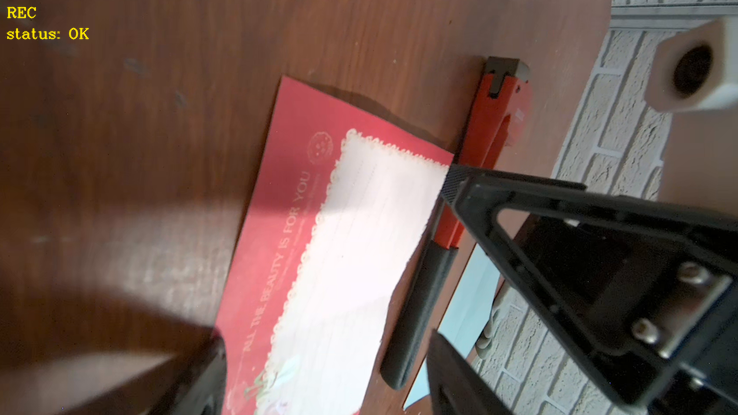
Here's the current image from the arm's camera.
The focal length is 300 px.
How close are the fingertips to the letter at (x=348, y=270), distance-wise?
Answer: Around 4.6 cm
